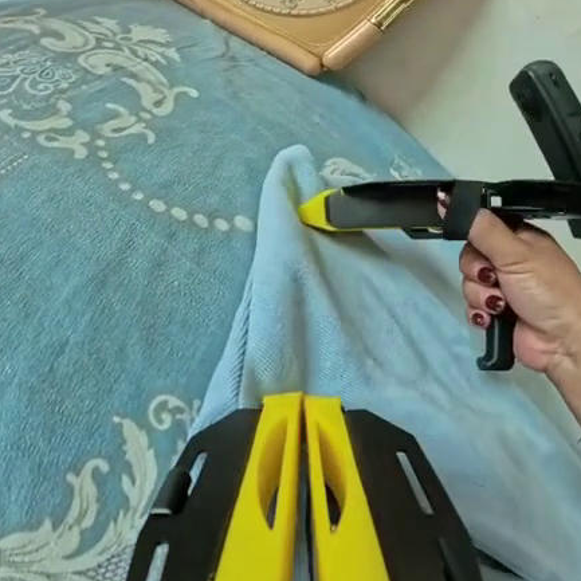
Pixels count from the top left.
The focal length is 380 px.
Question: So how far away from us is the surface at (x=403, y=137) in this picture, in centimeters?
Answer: 70.8 centimeters

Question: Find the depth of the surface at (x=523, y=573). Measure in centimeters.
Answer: 22.4 centimeters

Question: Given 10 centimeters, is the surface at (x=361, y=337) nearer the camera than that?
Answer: nope

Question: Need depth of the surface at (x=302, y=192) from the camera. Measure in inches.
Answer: 14.4 inches

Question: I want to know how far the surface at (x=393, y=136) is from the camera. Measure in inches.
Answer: 26.9 inches

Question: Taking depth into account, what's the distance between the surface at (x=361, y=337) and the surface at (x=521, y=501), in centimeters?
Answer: 20.6 centimeters

